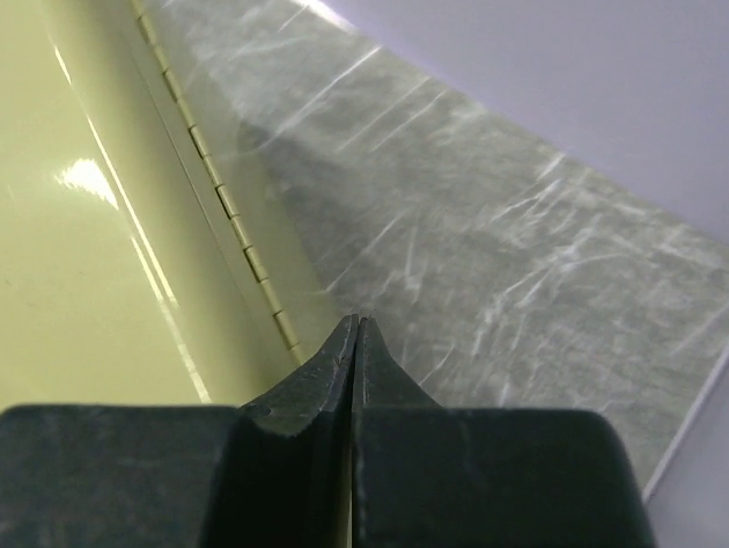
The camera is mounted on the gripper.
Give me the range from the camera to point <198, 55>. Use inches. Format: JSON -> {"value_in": 14}
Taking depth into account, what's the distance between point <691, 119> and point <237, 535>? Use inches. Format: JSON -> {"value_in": 15}
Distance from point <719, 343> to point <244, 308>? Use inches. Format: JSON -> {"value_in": 13}
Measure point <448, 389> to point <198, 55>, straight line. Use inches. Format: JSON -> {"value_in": 13}
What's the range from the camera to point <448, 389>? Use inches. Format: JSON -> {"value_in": 12}
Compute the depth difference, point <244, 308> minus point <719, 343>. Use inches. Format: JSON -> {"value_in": -5}
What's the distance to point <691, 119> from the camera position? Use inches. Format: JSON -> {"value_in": 12}
